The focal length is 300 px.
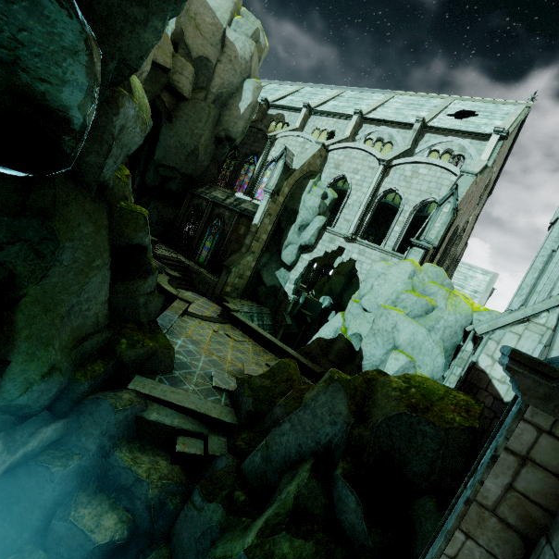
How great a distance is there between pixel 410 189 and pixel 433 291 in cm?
1058

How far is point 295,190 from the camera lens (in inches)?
999

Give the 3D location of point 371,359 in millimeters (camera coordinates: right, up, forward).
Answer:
(4582, -3987, 14738)

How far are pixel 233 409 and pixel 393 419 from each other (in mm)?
6098

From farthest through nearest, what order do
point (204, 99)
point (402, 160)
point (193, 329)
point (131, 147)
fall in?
point (204, 99) > point (402, 160) > point (193, 329) > point (131, 147)

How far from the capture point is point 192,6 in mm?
24854

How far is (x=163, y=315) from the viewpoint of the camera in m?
14.2

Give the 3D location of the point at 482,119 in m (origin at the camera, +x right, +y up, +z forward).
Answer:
(17.19, 13.50, 25.26)

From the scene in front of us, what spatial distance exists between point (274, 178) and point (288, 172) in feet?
4.11

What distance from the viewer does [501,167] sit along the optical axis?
2949 cm

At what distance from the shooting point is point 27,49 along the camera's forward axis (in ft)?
14.7

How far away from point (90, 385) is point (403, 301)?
13610mm

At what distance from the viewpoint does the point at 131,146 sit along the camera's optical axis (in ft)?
31.2

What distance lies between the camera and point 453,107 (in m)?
27.7

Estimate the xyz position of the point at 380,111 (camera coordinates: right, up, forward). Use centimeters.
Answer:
(996, 1649, 2926)

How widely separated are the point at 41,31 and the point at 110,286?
7.12 m

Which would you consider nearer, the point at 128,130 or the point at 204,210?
the point at 128,130

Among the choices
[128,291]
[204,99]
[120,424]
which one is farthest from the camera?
[204,99]

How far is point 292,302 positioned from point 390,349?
41.6 ft

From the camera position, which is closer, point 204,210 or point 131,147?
point 131,147

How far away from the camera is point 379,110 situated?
29485mm

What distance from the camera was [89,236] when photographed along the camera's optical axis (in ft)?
26.6

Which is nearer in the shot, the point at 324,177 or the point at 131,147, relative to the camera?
the point at 131,147
